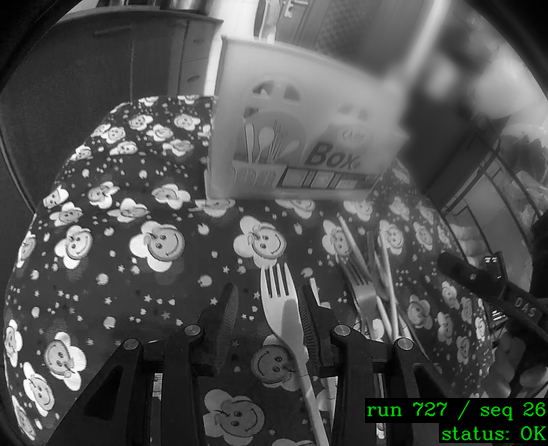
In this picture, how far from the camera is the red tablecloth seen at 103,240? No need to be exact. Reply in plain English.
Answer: The red tablecloth seen at 103,240 sits about 12 centimeters away.
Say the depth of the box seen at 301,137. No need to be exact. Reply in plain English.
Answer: It's about 14 centimeters away.
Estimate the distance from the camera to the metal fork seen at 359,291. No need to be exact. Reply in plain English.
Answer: Somewhere near 15 centimeters.
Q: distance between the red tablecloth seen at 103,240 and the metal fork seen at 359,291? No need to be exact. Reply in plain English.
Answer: It comes to 20 centimeters.
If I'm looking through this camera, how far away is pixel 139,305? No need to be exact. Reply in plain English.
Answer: The camera is 11 centimeters from pixel 139,305.
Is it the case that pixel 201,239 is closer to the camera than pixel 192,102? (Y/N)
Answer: Y.
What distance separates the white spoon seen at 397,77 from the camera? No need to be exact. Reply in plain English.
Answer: 15 centimeters.
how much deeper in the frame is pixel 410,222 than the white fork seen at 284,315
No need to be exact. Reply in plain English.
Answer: Around 10 centimeters, I think.
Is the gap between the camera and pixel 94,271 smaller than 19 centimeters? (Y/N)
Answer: Y.
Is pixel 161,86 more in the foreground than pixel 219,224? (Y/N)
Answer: N.
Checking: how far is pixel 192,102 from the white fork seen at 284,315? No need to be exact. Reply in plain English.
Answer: Roughly 35 centimeters.
